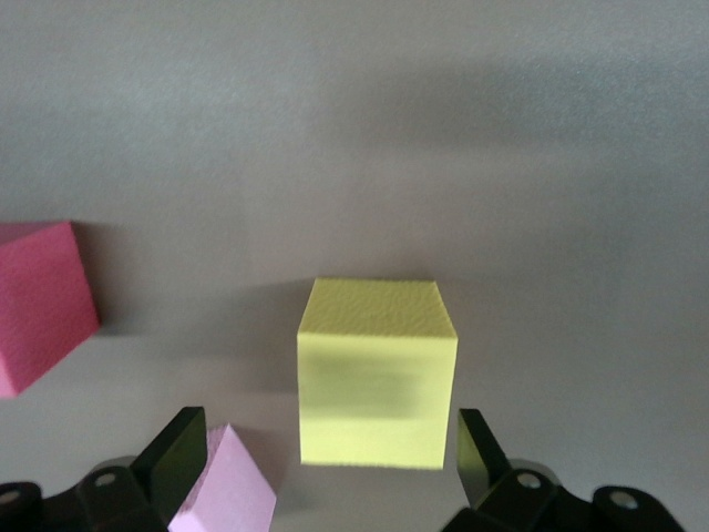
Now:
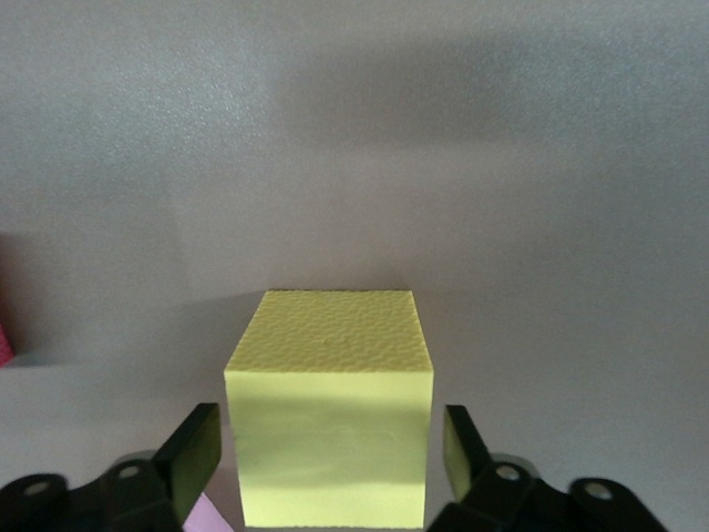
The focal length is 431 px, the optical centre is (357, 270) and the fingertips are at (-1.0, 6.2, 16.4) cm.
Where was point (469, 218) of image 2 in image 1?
[483, 219]
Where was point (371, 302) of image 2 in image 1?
[403, 288]
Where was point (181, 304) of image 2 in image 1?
[243, 287]
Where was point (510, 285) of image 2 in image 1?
[516, 279]
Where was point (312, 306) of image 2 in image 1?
[356, 290]
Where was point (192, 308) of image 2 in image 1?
[252, 291]
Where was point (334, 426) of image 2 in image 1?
[378, 380]
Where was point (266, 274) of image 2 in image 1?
[316, 264]
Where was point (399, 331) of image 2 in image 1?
[428, 311]
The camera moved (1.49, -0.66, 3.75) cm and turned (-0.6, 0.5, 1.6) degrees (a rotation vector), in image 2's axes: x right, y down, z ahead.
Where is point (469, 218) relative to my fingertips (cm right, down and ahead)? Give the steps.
In image 1: (483, 219)
Lens distortion: small
With the camera's turn undone = (483, 219) rotated by (0.6, -0.5, -1.6) degrees = (478, 211)
Shift in x = 478 - 469 = 9 px, too small to triangulate
Depth by eye ≈ 16.7 cm
Right of the camera = (x - centre x) · depth / focal length = (469 - 357) · 16.7 / 431 = 4.3 cm
Down from the camera = (y - centre y) · depth / focal length = (218 - 270) · 16.7 / 431 = -2.0 cm
Offset = (right, down, depth) - fingertips = (4.3, -2.0, 16.7) - (-1.0, 6.2, 16.4) = (5.3, -8.2, 0.3) cm
Between the fingers? no
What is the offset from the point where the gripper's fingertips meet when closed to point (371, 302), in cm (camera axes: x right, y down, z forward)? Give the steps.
In image 1: (403, 288)
Lens distortion: small
With the camera's turn undone = (403, 288) rotated by (0.6, -0.5, -1.6) degrees = (400, 282)
Shift in x = 400 - 371 = 29 px
Pixels from centre = 400 - 357 = 43 px
Depth = (focal length · move right - pixels from centre · move ahead) / shift = (431 · 1.49 - 43 · 3.75) / 29 = (642.19 - 161.25) / 29 = 480.94 / 29 = 16.6 cm
Right of the camera = (x - centre x) · depth / focal length = (371 - 357) · 16.6 / 431 = 0.5 cm
Down from the camera = (y - centre y) · depth / focal length = (302 - 270) · 16.6 / 431 = 1.2 cm
Offset = (right, down, depth) - fingertips = (0.5, 1.2, 16.6) - (-1.0, 6.2, 16.4) = (1.5, -5.0, 0.2) cm
Between the fingers? no
